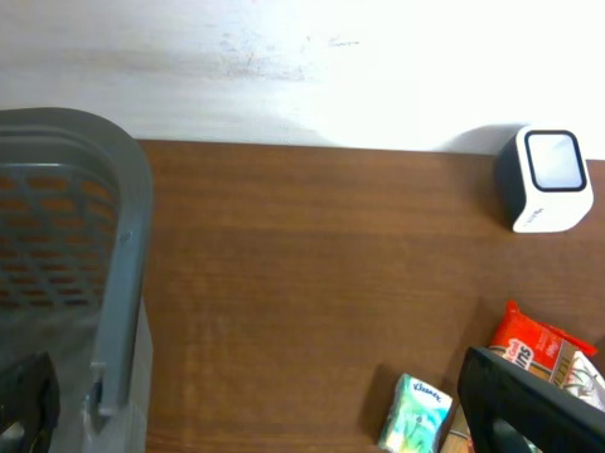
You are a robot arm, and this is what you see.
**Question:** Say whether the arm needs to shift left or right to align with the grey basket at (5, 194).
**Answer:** left

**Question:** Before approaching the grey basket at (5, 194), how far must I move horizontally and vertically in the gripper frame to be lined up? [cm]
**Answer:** left by 17.5 / down by 3.0

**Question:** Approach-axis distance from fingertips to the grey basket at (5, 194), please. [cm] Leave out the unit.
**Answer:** 18.9

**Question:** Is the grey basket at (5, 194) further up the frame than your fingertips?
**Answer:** yes

